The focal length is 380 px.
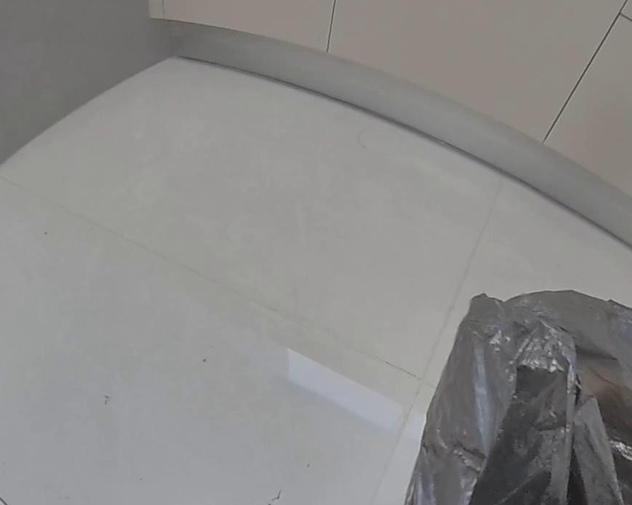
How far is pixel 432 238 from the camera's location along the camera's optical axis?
51.1cm

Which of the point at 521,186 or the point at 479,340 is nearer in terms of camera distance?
the point at 479,340

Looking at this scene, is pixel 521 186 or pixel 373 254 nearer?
pixel 373 254

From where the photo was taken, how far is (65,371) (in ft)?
1.173

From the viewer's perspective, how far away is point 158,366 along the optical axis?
1.200 ft

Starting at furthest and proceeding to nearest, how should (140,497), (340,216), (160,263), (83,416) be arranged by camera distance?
(340,216)
(160,263)
(83,416)
(140,497)

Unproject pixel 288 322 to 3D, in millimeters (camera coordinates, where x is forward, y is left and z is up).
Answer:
(406, 31, -74)

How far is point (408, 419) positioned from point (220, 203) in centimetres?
37.0

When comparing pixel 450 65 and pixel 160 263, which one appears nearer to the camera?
pixel 160 263

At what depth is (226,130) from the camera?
0.651m

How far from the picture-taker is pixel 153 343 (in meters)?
0.383

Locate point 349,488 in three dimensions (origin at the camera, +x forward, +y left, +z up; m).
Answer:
(0.287, -0.022, -0.206)

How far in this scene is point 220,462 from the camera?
303mm

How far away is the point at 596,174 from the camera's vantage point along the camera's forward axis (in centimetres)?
51.8

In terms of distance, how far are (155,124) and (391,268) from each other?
0.487 metres

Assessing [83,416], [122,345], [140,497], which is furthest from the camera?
[122,345]

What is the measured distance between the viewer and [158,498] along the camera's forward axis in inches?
10.94

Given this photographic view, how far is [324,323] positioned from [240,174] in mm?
278

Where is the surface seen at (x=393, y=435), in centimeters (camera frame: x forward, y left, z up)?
(32.1, -7.0, -17.2)

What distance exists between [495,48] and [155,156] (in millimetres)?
516

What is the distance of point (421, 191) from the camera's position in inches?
22.80

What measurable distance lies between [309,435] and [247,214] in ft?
0.995

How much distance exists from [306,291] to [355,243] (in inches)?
4.00
